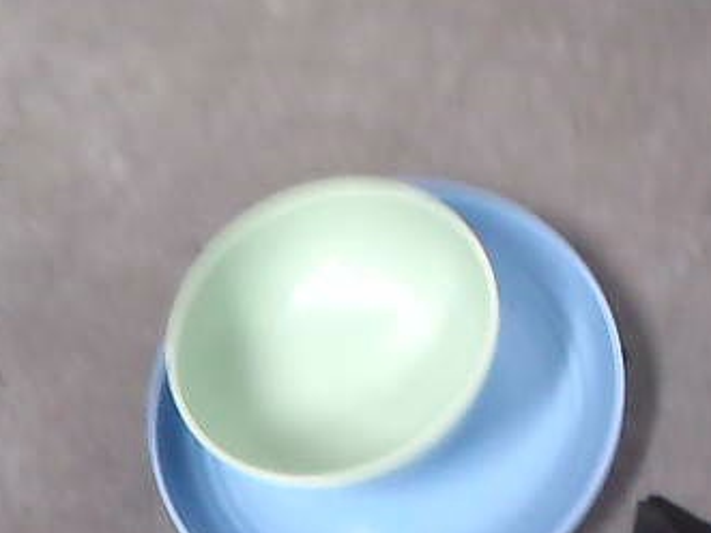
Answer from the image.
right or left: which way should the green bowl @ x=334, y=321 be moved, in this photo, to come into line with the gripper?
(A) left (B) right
(A)
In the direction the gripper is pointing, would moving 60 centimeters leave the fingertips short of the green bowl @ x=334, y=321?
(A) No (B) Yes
(A)
